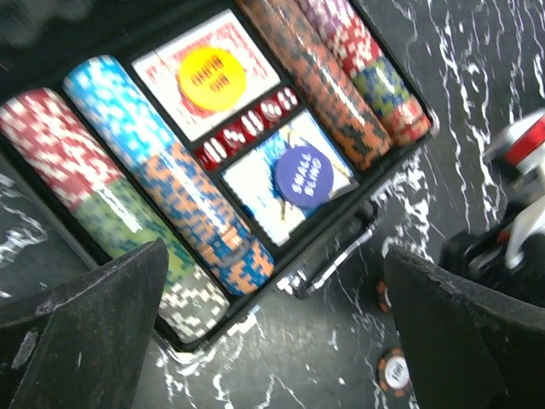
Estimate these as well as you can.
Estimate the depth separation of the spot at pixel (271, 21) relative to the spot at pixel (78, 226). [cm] around 5.1 centimeters
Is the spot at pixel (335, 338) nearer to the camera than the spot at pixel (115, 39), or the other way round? the spot at pixel (115, 39)
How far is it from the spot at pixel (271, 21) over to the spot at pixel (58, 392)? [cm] around 27.4 centimeters
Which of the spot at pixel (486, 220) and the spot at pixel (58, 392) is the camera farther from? the spot at pixel (486, 220)
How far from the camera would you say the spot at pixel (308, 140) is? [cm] around 29.1 centimeters
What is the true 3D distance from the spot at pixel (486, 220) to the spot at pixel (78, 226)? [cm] around 37.9 centimeters
